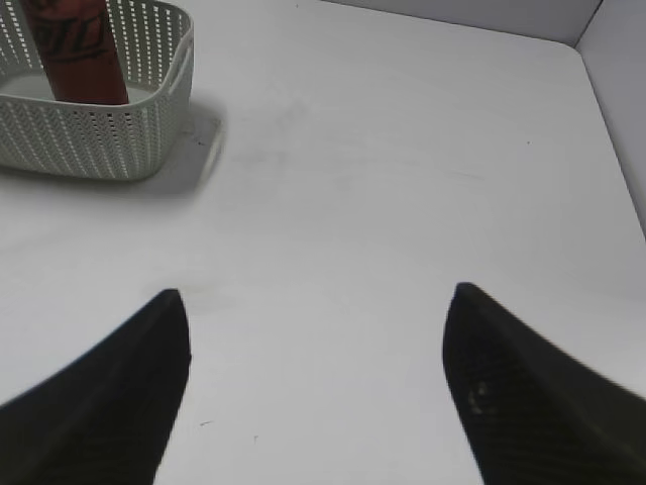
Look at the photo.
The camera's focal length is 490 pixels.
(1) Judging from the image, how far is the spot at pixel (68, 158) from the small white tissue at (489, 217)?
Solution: No small white tissue in this image.
(2) Please identify which of the spot at pixel (443, 197) and the spot at pixel (408, 370) is nearest the camera.
Solution: The spot at pixel (408, 370).
(3) Locate the basket with one point.
Solution: (102, 141)
(4) How far back from the lens is the cola?
Solution: About 36.6 cm.
(5) Give me the depth of the spot at pixel (626, 258).
Solution: About 41.6 cm.
